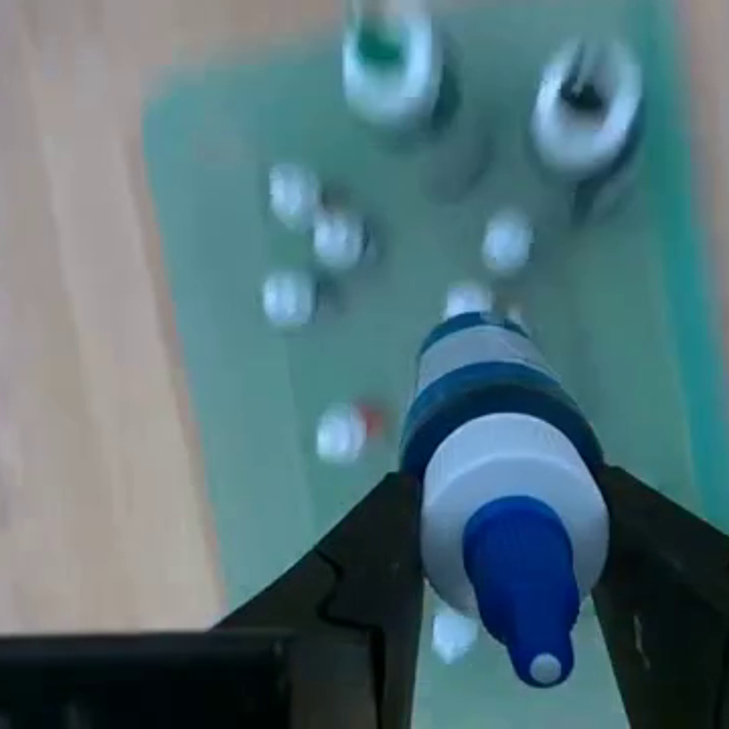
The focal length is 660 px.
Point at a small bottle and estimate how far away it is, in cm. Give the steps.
Location: (586, 120)
Opposite edges: (586, 41), (586, 221)
Size in pixels = 221 - 41 = 180 px
True size ≈ 7.7 cm
Distance from the camera = focal length * true size / size in pixels = 660 * 7.7 / 180 = 28.2 cm
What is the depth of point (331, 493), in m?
0.314
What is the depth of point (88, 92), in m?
0.333
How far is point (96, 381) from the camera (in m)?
0.338
